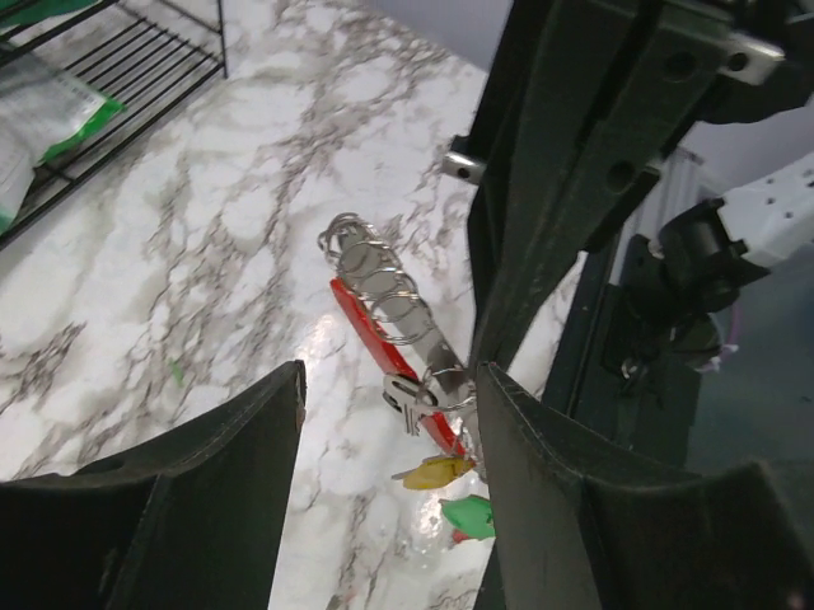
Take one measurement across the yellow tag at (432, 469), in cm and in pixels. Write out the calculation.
Physical span ≈ 1.4 cm
Opposite edges: (427, 459), (442, 487)
Apparent span = √((442 - 427)² + (487 - 459)²) = 32 px
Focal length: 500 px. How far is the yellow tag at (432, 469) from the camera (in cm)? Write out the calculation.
Depth = focal length × physical span / apparent span = 500 × 1.4 / 32 = 21.9 cm
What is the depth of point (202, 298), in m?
0.43
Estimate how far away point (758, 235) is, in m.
0.41
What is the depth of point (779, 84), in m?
0.23
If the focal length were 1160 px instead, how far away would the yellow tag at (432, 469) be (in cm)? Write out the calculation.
Depth = focal length × physical span / apparent span = 1160 × 1.4 / 32 = 50.8 cm
